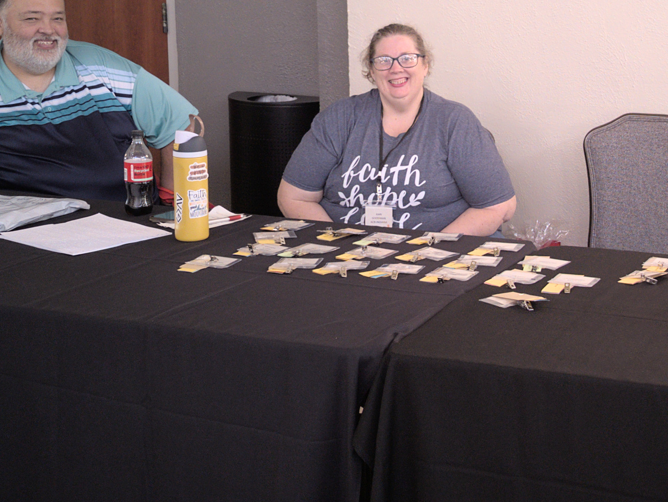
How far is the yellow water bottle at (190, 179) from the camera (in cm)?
287.3
